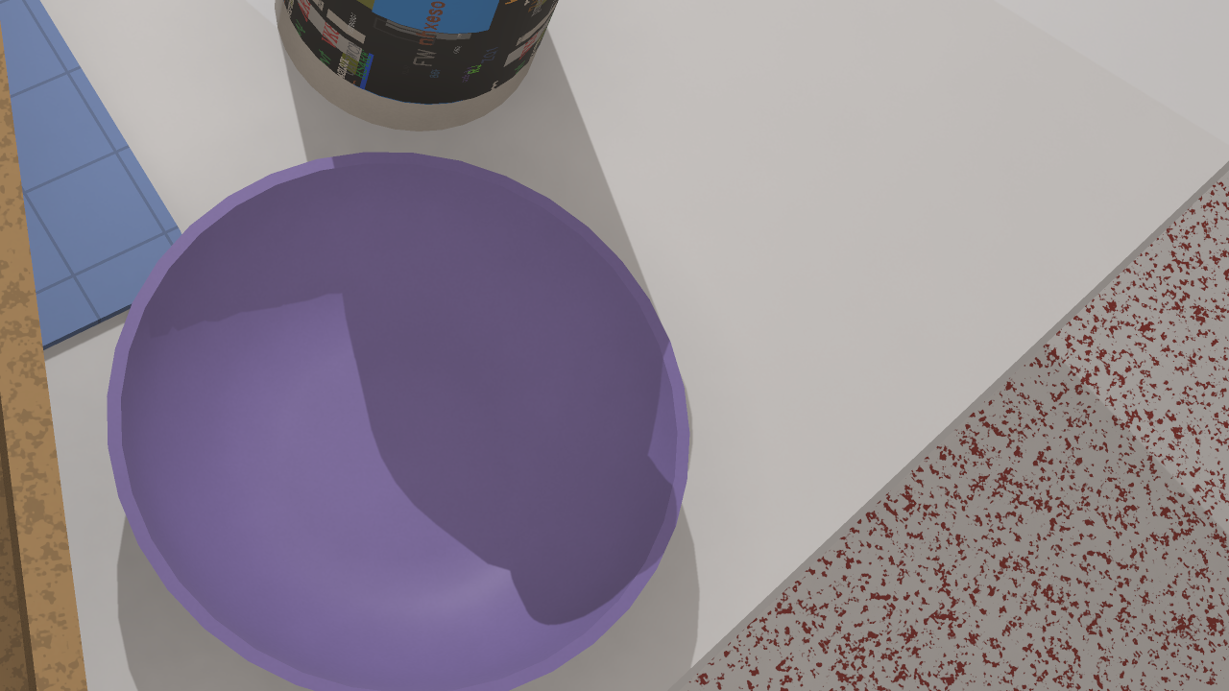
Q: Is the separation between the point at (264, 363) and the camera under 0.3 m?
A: Nope.
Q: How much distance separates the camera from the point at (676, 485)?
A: It's 0.476 m away.
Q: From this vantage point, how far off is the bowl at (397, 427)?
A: 0.492 m, roughly.
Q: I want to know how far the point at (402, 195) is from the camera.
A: Estimated at 0.494 m.
